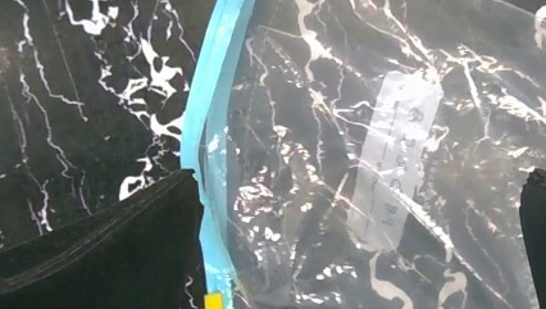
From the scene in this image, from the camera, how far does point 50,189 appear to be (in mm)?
387

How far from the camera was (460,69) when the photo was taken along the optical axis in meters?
0.343

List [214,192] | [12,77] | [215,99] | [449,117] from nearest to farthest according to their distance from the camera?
[215,99] → [214,192] → [449,117] → [12,77]

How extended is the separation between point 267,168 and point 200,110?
0.285 feet

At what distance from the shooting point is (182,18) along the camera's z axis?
13.98 inches

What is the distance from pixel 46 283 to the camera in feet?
0.277

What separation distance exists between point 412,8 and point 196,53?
0.139 meters

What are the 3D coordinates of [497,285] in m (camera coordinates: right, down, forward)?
(0.154, 0.091, 0.369)

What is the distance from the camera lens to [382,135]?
0.356 m

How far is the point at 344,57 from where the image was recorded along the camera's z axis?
34.9cm

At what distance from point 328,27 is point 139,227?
0.847 ft

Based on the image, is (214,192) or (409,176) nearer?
(214,192)

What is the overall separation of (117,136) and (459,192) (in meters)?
0.225

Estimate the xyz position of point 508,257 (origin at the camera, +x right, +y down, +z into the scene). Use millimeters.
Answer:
(160, 71, 365)

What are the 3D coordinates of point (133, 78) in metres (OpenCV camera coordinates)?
(-0.086, -0.048, 0.366)

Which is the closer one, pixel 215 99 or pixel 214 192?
pixel 215 99

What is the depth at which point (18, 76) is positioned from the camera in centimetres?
37.3

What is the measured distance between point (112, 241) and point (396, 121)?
0.903ft

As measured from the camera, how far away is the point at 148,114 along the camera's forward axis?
0.370 m

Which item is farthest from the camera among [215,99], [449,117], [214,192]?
[449,117]

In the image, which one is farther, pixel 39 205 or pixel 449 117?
pixel 39 205

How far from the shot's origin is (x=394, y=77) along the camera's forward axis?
0.348 metres

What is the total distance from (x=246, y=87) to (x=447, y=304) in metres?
0.200
